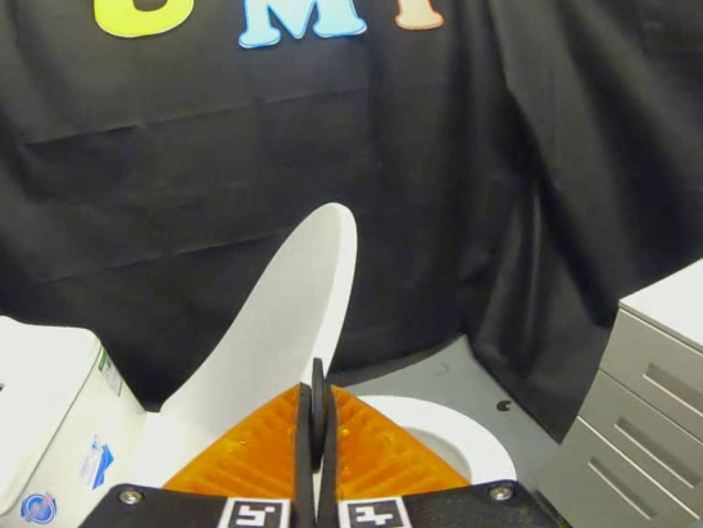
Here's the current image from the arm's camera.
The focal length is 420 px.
camera range to pixel (x=312, y=13): 96 cm
depth of the tank at (x=4, y=419): 27 cm
camera-to-pixel (x=186, y=335) distance: 108 cm
pixel (x=506, y=274) depth estimate: 122 cm
pixel (x=202, y=311) depth value: 108 cm
viewer distance to pixel (x=509, y=89): 106 cm
